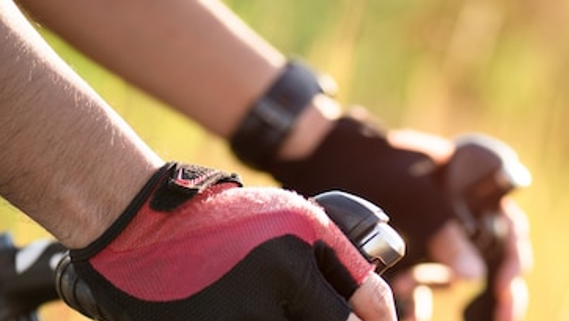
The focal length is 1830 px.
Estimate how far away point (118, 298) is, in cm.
84.3
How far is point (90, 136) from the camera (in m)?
0.835
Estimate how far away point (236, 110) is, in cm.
121.5
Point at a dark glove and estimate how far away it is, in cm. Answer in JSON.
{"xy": [223, 274], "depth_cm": 82.7}
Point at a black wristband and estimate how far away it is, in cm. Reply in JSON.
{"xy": [274, 115], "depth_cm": 120.6}
